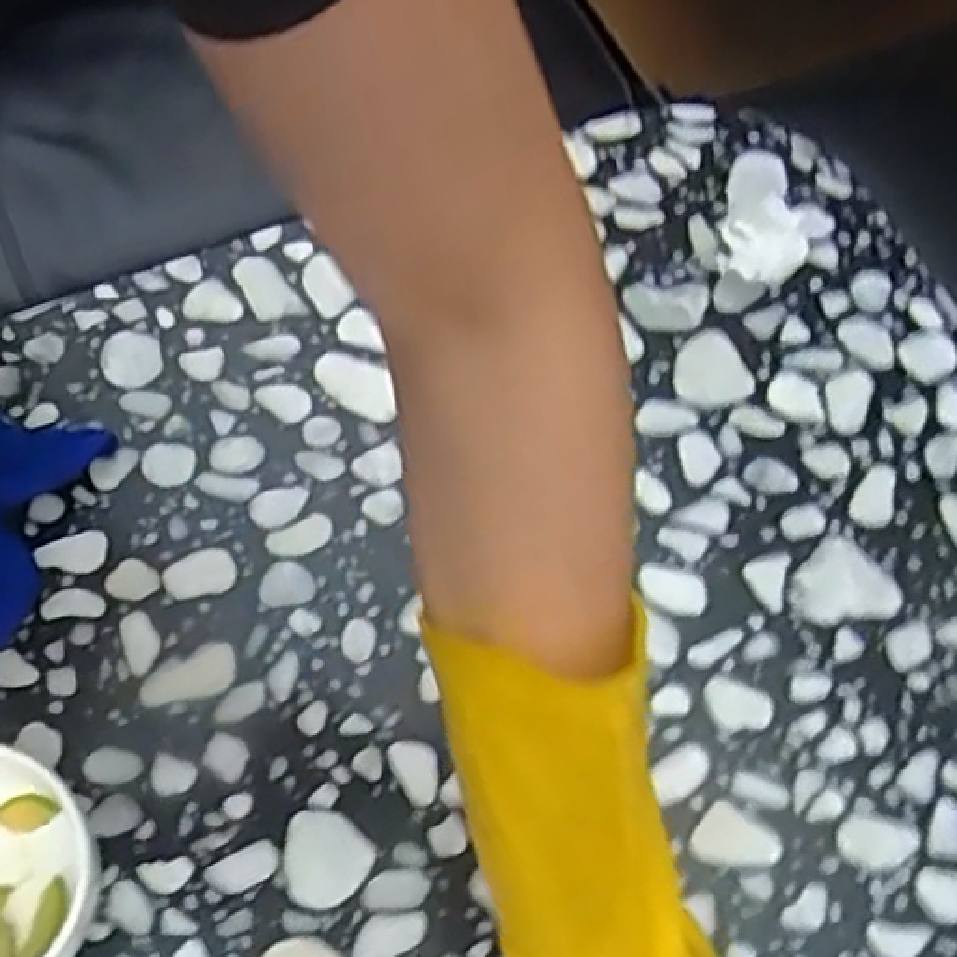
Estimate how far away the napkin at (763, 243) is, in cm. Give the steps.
Edges: (721, 240), (809, 241)
Physical size ≈ 5.0 cm
Apparent size = √((809 − 721)² + (241 − 240)²) = 88 px
Focal length ≈ 1140 px
Distance from the camera = focal length × physical size ÷ apparent size = 1140 × 5.0 ÷ 88 = 64.8 cm
